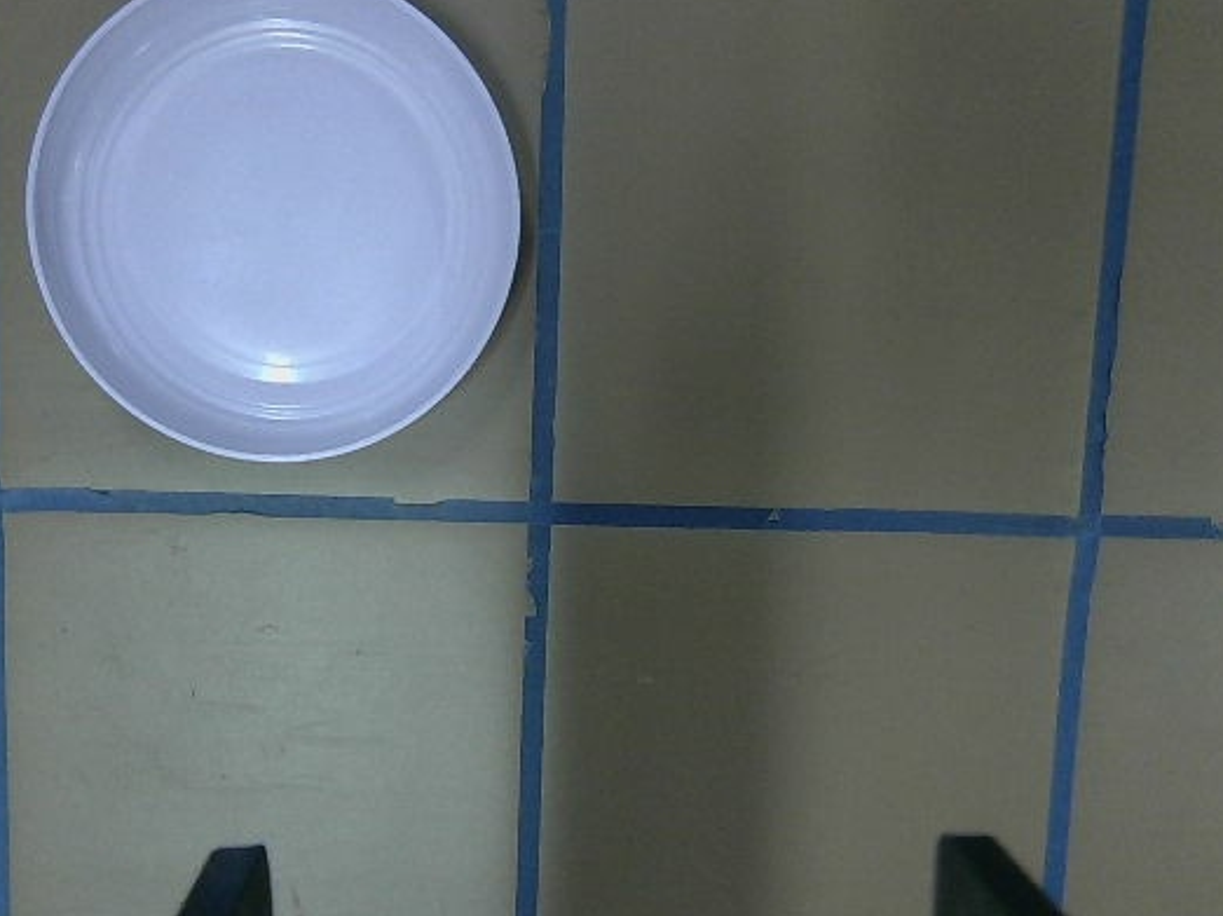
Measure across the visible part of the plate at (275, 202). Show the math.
Real span ≈ 20.2 cm
Edge pixels: (26, 210), (518, 210)
Span in the image = 518 - 26 = 492 px
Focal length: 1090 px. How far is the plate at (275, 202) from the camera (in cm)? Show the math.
Distance from the camera = focal length × real span / span in the image = 1090 × 20.2 / 492 = 44.8 cm
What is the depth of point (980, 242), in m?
0.47
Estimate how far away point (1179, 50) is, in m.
0.46
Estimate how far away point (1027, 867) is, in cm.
50.0
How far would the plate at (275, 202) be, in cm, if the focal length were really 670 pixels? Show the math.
Distance from the camera = focal length × real span / span in the image = 670 × 20.2 / 492 = 27.5 cm
